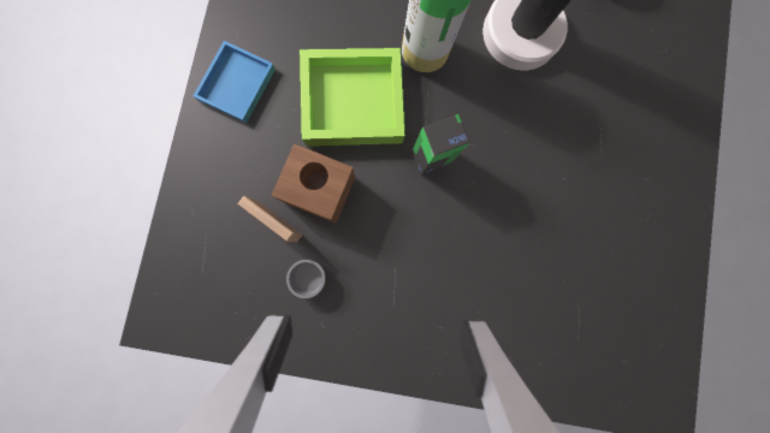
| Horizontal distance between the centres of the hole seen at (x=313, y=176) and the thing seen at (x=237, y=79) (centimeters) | 14.5 |
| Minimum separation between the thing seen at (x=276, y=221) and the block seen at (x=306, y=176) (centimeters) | 1.5 |
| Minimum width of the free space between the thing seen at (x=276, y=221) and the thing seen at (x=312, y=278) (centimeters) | 2.0 |
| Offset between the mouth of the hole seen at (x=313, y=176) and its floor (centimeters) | 3.1 |
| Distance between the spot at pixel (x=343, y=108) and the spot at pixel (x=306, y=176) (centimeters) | 8.5 |
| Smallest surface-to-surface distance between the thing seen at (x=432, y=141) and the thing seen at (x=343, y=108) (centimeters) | 1.4 |
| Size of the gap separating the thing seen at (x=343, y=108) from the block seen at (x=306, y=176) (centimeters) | 1.2 |
